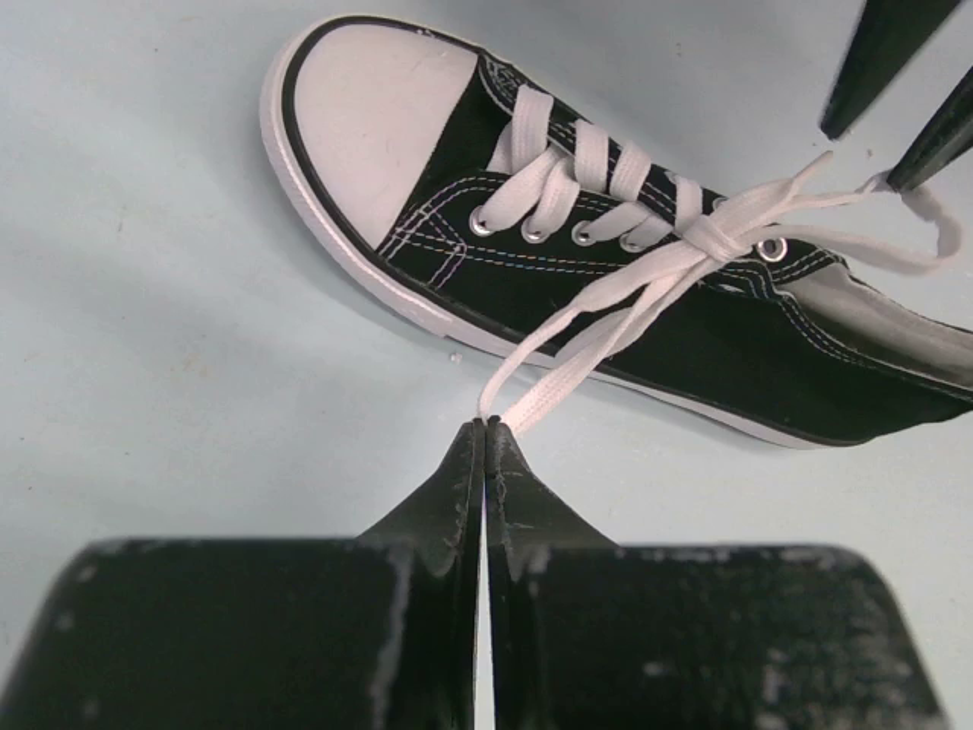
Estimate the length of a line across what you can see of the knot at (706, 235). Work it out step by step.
Physical size ≈ 1.5 cm
Edge pixels: (690, 223), (735, 257)
Size in the image = sqrt((735 - 690)^2 + (257 - 223)^2) = 56 px
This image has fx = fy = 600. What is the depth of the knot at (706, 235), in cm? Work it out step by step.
Depth = focal length * physical size / size in the image = 600 * 1.5 / 56 = 16.1 cm
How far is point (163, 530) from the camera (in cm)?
20.1
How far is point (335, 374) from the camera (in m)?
0.214
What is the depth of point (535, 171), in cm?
17.5
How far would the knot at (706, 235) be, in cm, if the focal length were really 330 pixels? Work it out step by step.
Depth = focal length * physical size / size in the image = 330 * 1.5 / 56 = 8.8 cm
